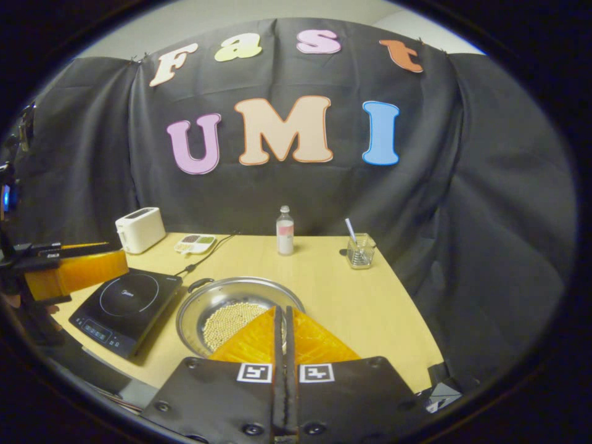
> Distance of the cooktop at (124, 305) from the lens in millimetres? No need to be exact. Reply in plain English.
317 millimeters, roughly.
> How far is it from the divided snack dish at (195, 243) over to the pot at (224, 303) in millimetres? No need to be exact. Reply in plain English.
approx 421 millimeters
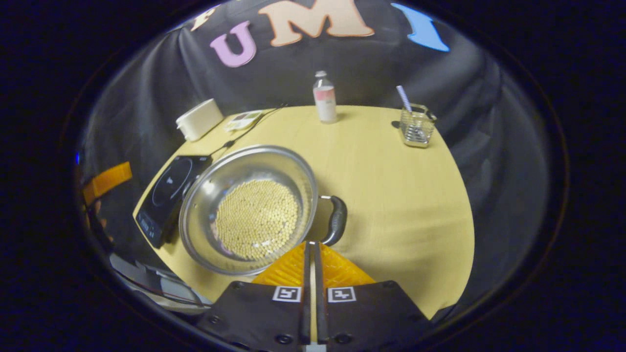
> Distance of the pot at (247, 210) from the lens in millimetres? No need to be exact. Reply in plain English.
290 millimeters, roughly.
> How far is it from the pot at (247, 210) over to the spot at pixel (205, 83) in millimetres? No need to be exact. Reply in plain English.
approx 885 millimeters
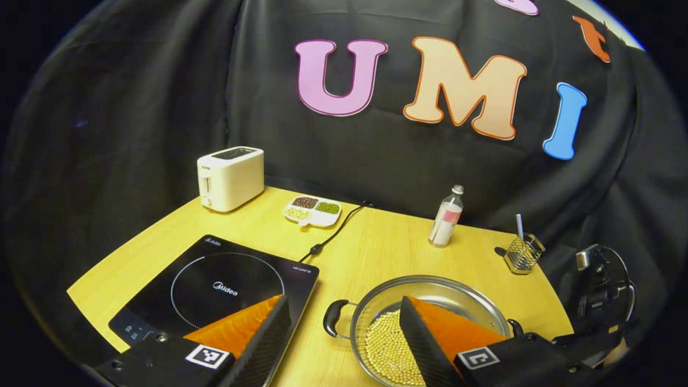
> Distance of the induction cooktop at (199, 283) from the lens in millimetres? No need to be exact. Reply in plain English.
297 millimeters, roughly.
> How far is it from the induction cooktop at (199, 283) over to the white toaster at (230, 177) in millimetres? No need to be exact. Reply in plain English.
approx 371 millimeters
